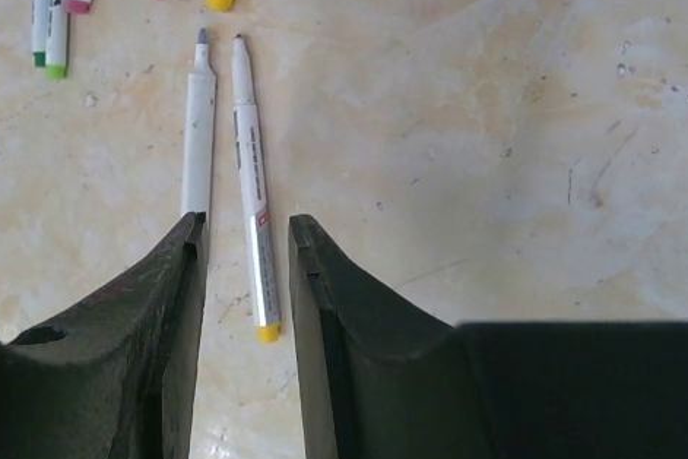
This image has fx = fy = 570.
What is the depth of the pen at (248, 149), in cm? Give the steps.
True size ~ 12.8 cm
Endpoints: (236, 37), (269, 341)
Size in pixels = sqrt((269 - 236)**2 + (341 - 37)**2) = 306 px
Distance from the camera = focal length * true size / size in pixels = 570 * 12.8 / 306 = 23.8 cm
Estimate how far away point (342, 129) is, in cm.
22.7
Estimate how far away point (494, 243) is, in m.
0.199
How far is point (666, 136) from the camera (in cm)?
17.2
